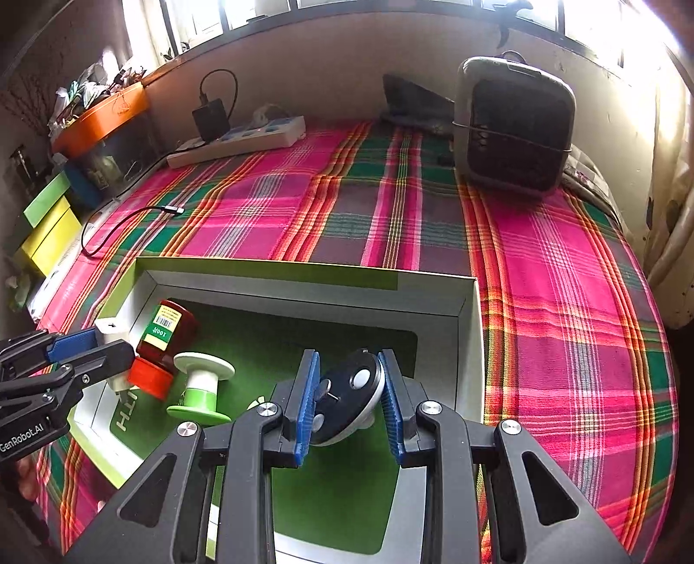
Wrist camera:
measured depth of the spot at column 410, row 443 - 7 centimeters
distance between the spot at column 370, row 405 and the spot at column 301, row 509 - 7 centimeters
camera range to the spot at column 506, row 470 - 5 centimeters
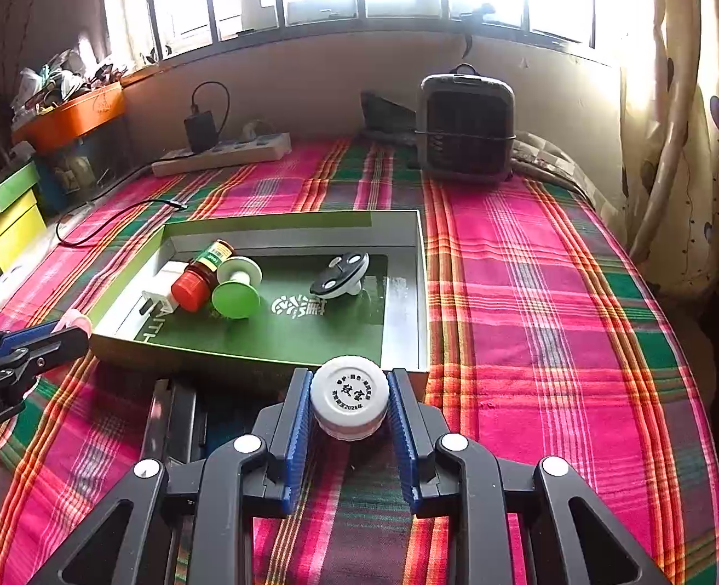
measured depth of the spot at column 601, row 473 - 13 centimeters
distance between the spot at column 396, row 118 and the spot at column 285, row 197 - 25 centimeters
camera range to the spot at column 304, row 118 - 54 centimeters
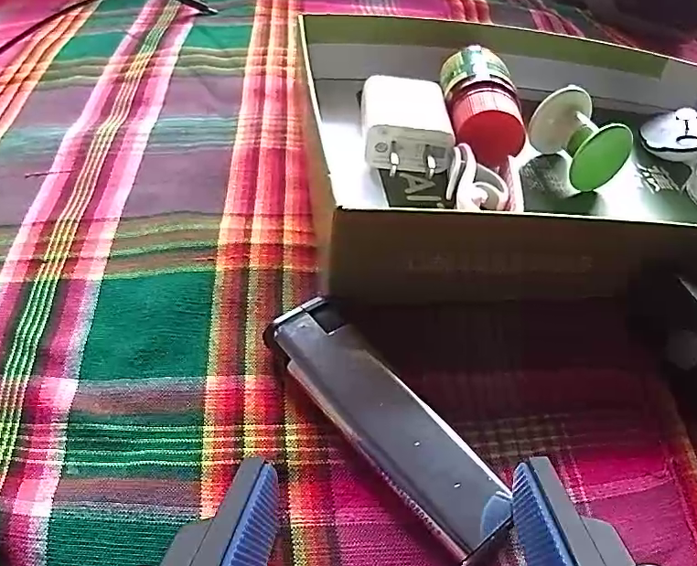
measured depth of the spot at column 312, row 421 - 14 centimeters
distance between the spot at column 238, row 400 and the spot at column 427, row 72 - 19 centimeters
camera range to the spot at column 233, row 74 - 26 centimeters
